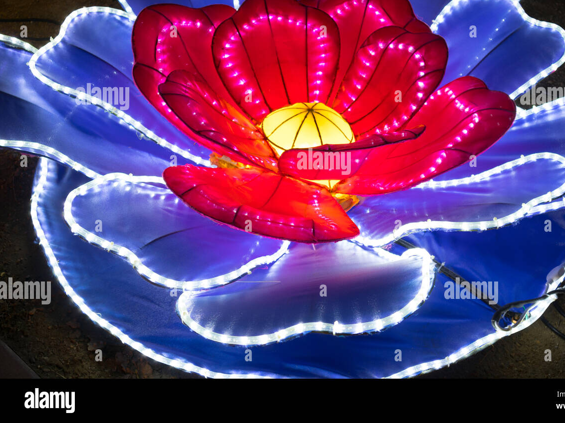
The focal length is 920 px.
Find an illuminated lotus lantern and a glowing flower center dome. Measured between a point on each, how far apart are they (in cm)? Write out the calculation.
Illuminated lotus lantern: at (288, 116), depth ≈ 194.3 cm
Glowing flower center dome: at (305, 127), depth ≈ 192.2 cm
Gap across the image ≈ 4.4 cm
Depth gap = 194.3 - 192.2 = 2.1 cm
Total distance = √(gap across the image² + depth gap²) = √(4.4² + 2.1²) = 4.9 cm
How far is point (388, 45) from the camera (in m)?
1.97
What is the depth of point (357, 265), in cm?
187.4
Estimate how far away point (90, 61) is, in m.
2.08
